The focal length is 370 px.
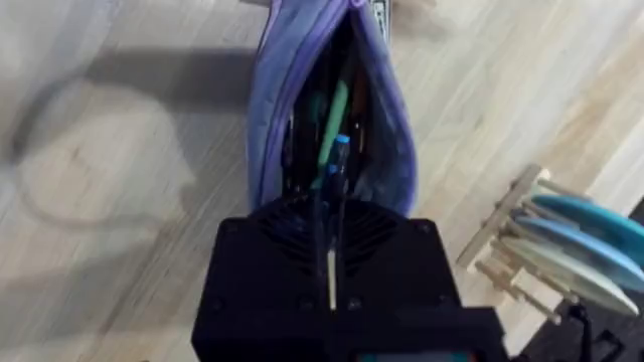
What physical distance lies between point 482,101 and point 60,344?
1.343ft

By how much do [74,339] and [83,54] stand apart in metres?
0.223

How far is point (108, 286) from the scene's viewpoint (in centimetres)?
29.0

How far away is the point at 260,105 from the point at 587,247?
27.5cm

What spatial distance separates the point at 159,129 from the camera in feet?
0.868

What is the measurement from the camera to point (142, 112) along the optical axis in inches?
10.16

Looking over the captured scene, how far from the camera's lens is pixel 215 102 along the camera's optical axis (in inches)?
10.61

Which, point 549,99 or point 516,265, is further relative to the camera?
point 516,265

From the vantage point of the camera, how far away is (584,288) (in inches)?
12.60

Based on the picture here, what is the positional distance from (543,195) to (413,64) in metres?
0.172

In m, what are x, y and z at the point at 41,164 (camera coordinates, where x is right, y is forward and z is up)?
(-0.194, 0.251, 0.008)

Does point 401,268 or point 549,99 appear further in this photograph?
point 549,99

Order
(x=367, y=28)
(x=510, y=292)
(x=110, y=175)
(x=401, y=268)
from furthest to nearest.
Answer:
(x=510, y=292) → (x=110, y=175) → (x=367, y=28) → (x=401, y=268)

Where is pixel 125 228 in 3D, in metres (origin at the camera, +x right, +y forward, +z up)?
(-0.153, 0.280, -0.041)

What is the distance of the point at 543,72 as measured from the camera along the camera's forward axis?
342 millimetres

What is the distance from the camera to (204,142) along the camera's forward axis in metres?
0.276

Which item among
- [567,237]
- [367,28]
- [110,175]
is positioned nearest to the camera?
[367,28]

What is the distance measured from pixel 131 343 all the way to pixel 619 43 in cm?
52.6

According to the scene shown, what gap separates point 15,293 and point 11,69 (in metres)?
0.162

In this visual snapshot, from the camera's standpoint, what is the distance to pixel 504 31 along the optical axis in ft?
1.043

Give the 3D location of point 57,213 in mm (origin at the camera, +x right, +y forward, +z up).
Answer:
(-192, 263, -27)

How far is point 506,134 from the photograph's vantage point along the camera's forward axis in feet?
1.155

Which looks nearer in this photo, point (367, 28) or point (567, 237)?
point (367, 28)
